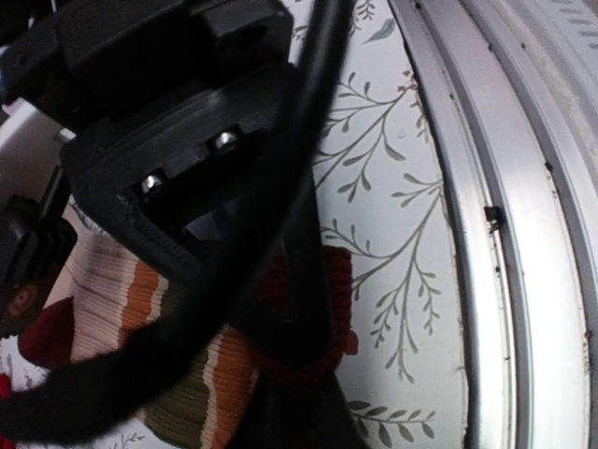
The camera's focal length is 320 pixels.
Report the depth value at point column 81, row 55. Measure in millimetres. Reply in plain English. The z-distance from the camera to point column 81, row 55 is 44 mm.
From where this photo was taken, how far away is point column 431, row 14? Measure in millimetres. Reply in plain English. Point column 431, row 14 sits 144 mm from the camera.
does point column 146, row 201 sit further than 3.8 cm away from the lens Yes
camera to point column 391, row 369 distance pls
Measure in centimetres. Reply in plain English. Point column 391, row 369 is at a depth of 9.1 cm.
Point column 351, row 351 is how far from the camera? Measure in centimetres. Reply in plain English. Point column 351, row 351 is at a depth of 9.8 cm.
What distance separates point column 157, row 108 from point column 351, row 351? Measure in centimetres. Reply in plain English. Measured in 3D, the distance from point column 157, row 108 to point column 351, row 351 is 9.2 cm.
